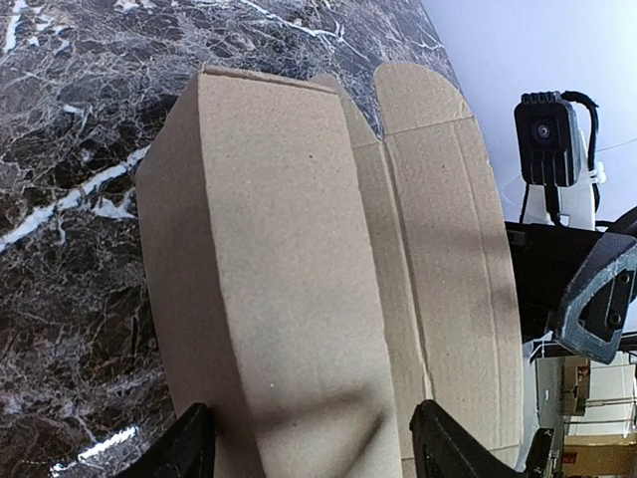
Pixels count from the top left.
Q1. Is the cardboard located at (260, 261) on the gripper's right or left side?
A1. Left

Q2. How long is a straight line from the fingertips to the box located at (313, 246)?
A2. 5 cm

Q3. fingertips to the cardboard located at (260, 261), forward component along the approach axis only?
A3. 1 cm

